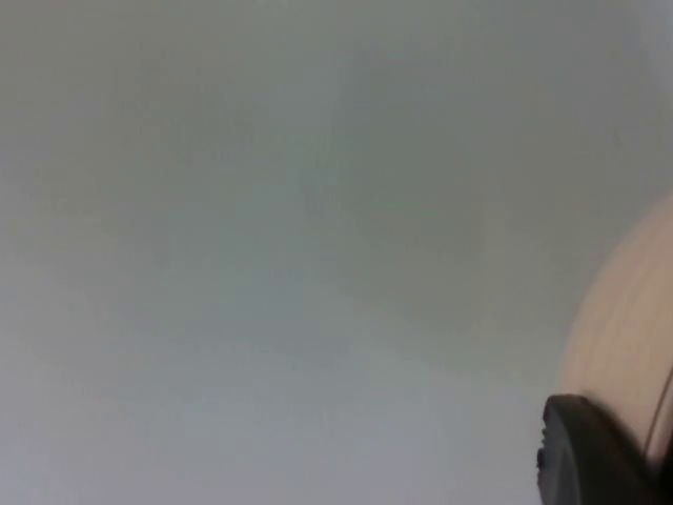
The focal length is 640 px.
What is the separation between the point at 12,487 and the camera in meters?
0.199

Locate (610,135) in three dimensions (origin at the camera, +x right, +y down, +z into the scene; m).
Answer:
(0.092, -0.044, 0.222)

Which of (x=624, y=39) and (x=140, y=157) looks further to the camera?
(x=624, y=39)

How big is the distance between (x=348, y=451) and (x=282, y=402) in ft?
0.096

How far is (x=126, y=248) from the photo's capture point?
0.643ft

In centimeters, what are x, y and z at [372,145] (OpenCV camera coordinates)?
(1.0, -3.8, 20.7)

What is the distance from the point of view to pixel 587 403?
115 mm

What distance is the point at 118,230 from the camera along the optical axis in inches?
7.67

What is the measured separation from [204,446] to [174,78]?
0.115 meters

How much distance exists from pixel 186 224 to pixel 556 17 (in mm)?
137

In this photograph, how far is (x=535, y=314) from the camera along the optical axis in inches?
8.90

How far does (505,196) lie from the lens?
8.58 inches

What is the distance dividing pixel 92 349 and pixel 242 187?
67 mm

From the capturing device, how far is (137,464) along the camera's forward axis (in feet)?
0.674

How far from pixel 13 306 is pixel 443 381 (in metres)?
0.138

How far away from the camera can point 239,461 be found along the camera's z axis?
212 millimetres

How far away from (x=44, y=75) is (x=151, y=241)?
5.5 centimetres

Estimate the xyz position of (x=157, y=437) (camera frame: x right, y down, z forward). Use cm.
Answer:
(-5.8, 5.5, 20.5)

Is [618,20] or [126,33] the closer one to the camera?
[126,33]

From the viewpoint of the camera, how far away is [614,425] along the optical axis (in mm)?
104

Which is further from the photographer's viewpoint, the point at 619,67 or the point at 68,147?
the point at 619,67
